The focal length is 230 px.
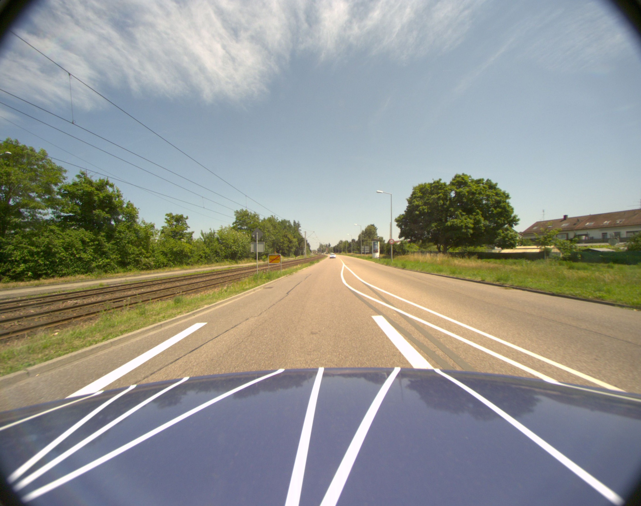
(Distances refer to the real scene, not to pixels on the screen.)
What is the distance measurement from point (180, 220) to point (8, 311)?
24243mm

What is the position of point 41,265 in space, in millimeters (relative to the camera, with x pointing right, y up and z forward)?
(-18453, -679, 14836)

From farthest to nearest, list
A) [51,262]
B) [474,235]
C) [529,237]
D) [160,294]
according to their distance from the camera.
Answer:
[529,237] > [474,235] > [51,262] > [160,294]

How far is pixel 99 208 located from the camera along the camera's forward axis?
18381 mm

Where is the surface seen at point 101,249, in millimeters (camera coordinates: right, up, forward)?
(-18062, 454, 18425)

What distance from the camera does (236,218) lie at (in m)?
51.4

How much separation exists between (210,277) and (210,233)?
19.6 metres

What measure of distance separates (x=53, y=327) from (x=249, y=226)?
4518cm

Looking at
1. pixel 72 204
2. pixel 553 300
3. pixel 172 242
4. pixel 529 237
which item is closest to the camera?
pixel 553 300

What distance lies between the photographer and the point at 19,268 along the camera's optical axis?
13889 millimetres

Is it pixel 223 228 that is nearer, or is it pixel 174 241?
pixel 174 241

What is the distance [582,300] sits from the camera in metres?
7.33

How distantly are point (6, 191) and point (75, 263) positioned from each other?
5.69 meters

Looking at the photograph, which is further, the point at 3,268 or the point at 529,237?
the point at 529,237

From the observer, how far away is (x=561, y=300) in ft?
25.5

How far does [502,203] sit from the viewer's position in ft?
111

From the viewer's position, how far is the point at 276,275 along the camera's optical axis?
15890 mm

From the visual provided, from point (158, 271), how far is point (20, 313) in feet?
58.4

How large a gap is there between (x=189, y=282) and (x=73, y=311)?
8125 mm

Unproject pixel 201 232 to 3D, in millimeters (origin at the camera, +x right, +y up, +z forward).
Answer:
(-17868, 3408, 33544)

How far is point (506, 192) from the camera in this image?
34909 millimetres

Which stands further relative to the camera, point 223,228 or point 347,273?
point 223,228

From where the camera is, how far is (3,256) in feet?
44.3
